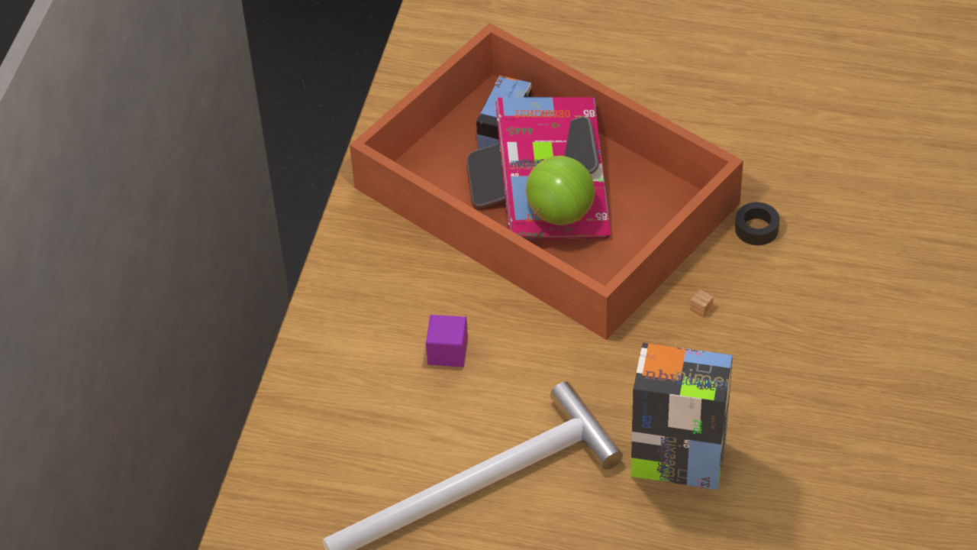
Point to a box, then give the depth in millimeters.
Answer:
[680, 415], 2301 millimeters

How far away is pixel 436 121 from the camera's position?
2746 mm

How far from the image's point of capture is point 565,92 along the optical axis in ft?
8.93

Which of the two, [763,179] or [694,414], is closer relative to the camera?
[694,414]

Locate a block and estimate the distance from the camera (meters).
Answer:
(701, 303), 2.531 meters

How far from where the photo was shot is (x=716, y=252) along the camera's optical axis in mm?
2603

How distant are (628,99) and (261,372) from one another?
1201mm

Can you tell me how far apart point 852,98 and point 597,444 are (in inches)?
24.67

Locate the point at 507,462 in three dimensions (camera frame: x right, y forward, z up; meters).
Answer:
(0.021, 2.392, -0.200)

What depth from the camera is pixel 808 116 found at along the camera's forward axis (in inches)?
107.82

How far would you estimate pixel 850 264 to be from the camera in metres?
2.58

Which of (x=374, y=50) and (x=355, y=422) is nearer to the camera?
(x=355, y=422)

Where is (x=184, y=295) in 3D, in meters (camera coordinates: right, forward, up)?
(-0.435, 3.203, -0.029)

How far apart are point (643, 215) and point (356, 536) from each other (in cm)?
55.9

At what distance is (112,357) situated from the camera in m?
2.94

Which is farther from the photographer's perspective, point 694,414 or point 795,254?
point 795,254

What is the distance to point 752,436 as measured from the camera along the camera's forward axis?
7.981 feet

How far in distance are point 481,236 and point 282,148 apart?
1.52m

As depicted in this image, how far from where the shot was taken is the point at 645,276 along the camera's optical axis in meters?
2.53
